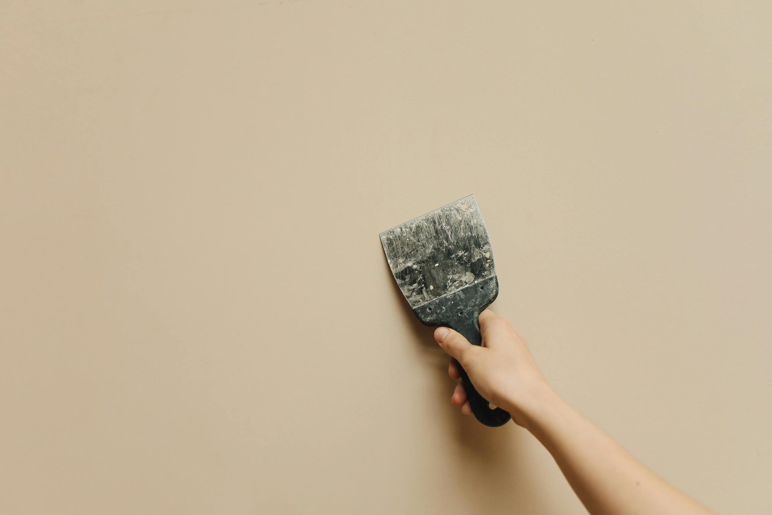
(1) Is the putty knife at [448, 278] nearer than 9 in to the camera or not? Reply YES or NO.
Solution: NO
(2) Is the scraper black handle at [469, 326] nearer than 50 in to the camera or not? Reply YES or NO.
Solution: YES
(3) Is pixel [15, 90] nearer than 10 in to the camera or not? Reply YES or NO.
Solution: NO
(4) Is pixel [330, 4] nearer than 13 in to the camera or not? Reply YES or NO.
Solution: NO
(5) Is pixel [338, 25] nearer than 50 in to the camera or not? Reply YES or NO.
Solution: YES
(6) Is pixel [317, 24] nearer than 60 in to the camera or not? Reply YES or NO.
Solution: YES
